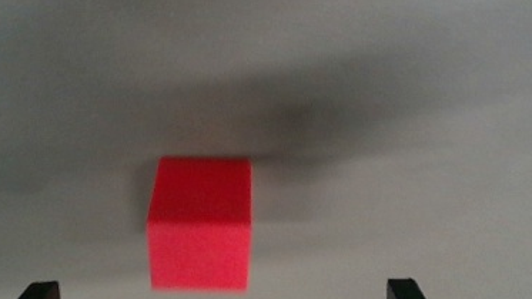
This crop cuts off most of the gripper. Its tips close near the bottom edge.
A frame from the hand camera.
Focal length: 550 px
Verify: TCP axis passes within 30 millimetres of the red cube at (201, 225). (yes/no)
yes
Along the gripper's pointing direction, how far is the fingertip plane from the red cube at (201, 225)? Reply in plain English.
The axial distance from the jaws to the red cube at (201, 225) is 27 millimetres.
